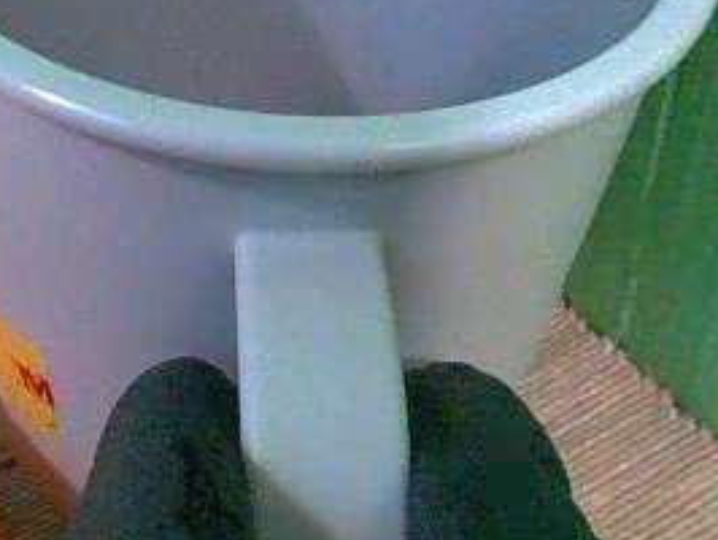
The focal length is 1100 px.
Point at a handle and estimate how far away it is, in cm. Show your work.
Position in the image: (319, 352)
Edges: (251, 491), (405, 485)
Span in the image = sqrt((405 - 251)^2 + (491 - 485)^2) = 154 px
Actual span ≈ 1.1 cm
Depth = focal length * actual span / span in the image = 1100 * 1.1 / 154 = 7.9 cm
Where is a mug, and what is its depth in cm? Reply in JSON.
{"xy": [295, 9], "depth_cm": 16.3}
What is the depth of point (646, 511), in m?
0.156
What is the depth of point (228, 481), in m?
0.074
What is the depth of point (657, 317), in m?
0.164
